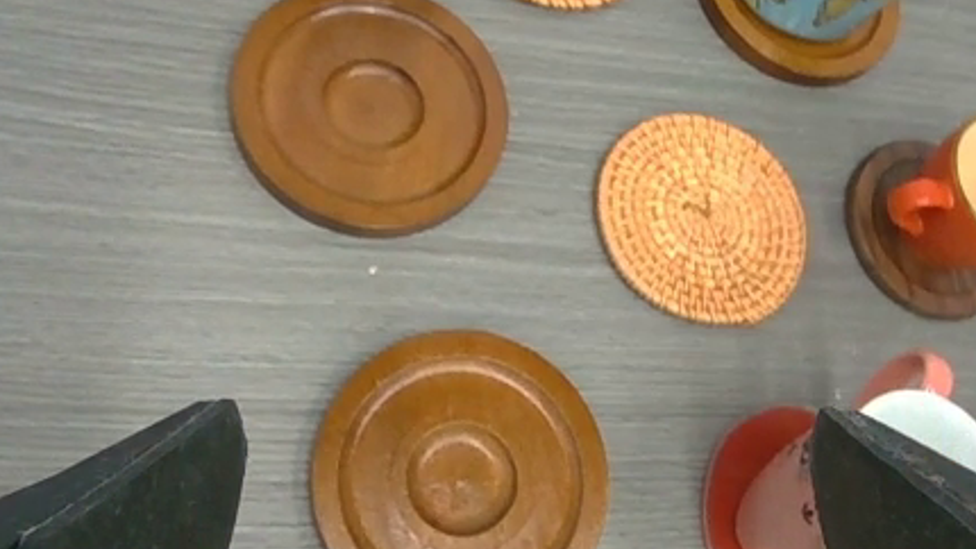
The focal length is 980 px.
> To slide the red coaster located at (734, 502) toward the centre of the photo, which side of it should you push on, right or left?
right
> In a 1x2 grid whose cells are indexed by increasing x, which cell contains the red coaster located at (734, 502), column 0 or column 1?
column 1
